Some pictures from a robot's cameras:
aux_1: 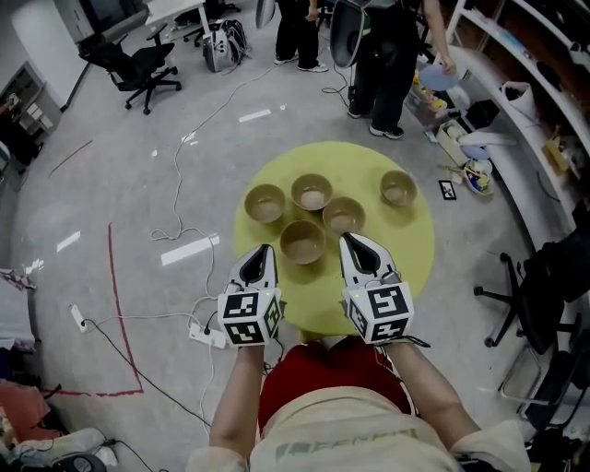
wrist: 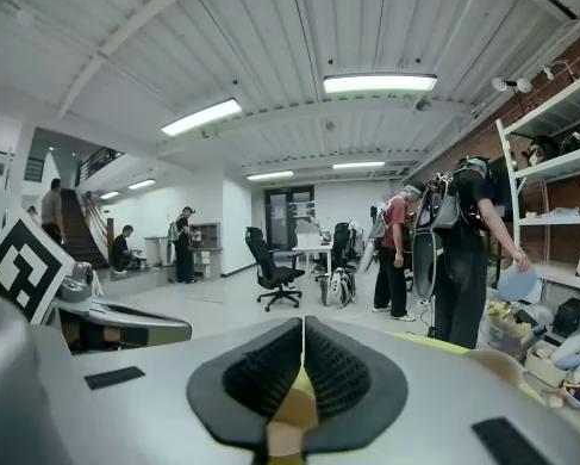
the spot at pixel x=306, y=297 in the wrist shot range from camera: 2.79 m
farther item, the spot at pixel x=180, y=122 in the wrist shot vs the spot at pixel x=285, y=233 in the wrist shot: The spot at pixel x=285, y=233 in the wrist shot
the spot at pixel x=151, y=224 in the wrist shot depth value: 4.72 m
